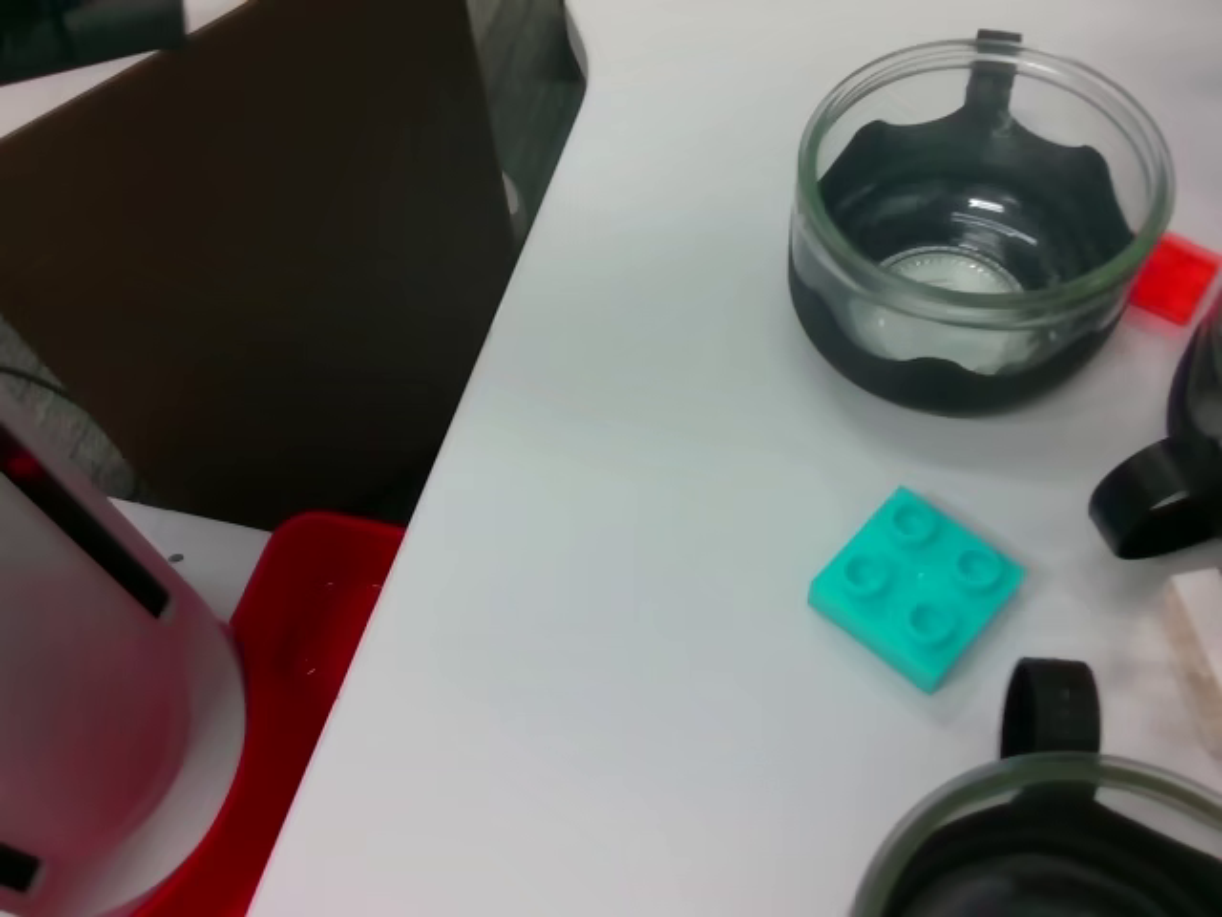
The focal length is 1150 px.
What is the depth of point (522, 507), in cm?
25.8
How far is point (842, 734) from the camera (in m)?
0.226
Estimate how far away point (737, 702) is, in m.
0.231
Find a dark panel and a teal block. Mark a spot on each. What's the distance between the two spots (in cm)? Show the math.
Dark panel: at (270, 251), depth ≈ 83.2 cm
Teal block: at (917, 583), depth ≈ 23.3 cm
Offset in the image plane ≈ 35.8 cm
Depth offset = 83.2 − 23.3 = 59.9 cm
Straight-line distance = √(offset in the image plane² + depth offset²) = √(35.8² + 59.9²) = 69.8 cm
